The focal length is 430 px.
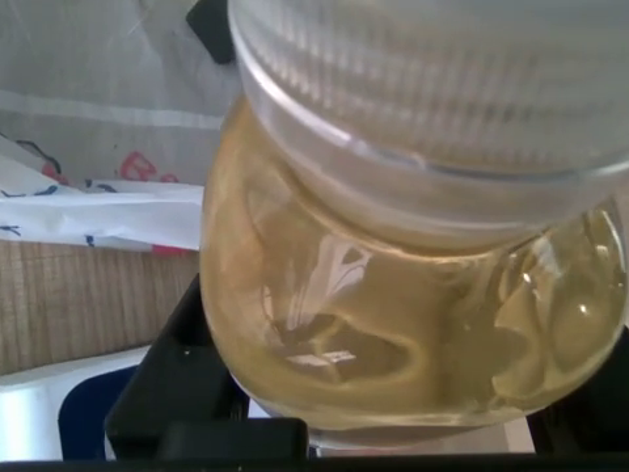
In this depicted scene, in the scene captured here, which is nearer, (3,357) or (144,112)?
(3,357)

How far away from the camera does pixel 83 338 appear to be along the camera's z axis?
0.643ft

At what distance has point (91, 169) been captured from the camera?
22.9cm

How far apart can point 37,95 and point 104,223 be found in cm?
7.9

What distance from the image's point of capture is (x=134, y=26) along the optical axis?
250 mm

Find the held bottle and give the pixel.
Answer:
[426, 315]

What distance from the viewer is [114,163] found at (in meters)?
0.237

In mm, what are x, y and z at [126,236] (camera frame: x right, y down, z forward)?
(-88, 0, 206)

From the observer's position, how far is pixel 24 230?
0.598 feet

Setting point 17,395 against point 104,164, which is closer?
point 17,395

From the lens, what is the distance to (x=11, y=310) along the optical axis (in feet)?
0.593

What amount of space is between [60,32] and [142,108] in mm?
51

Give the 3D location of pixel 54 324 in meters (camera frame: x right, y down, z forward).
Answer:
(-0.113, 0.039, 0.190)

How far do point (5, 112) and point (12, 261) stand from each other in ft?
0.240

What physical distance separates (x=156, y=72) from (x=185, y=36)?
0.114 ft

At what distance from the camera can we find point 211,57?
282 mm

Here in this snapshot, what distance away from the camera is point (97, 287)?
8.04 inches
